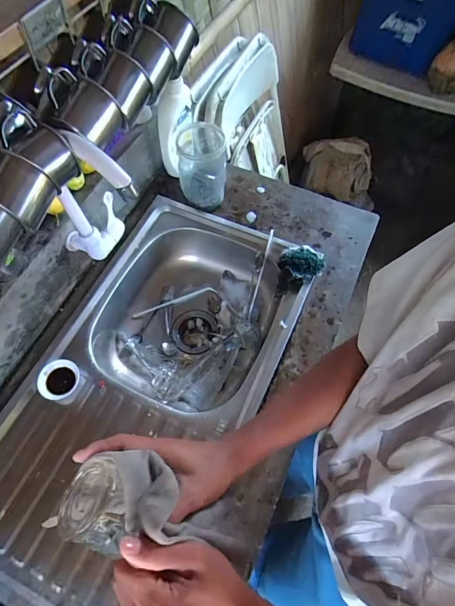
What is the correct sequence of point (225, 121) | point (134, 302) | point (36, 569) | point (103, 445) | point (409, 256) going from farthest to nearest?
1. point (225, 121)
2. point (134, 302)
3. point (36, 569)
4. point (409, 256)
5. point (103, 445)

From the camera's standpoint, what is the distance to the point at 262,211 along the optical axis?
793mm

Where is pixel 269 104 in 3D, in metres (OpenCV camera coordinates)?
(0.134, -0.623, 1.137)

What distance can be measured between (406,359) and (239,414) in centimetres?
33.1

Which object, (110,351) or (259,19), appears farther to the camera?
(259,19)

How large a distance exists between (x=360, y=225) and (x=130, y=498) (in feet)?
2.307

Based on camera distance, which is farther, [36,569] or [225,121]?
[225,121]

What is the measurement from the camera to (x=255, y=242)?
2.473ft

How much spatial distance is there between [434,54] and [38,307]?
1743 mm

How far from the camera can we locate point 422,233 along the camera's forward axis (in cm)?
196.6

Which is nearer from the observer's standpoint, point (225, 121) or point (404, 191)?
point (225, 121)

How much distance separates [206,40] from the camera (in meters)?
0.932

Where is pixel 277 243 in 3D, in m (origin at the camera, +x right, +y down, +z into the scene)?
(0.107, -0.123, 0.741)

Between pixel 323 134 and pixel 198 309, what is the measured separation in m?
1.611

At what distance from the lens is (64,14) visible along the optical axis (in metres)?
0.406

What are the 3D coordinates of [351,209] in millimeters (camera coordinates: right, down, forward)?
(284, -210, 804)

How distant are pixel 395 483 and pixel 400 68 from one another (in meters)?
1.753

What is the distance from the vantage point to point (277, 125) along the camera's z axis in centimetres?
123.2

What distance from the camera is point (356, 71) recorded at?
4.851 feet

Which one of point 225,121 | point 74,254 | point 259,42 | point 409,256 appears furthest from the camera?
point 225,121

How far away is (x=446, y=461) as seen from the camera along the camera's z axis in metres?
0.242

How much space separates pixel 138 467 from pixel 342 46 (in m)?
1.813

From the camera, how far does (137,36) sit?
0.480 meters
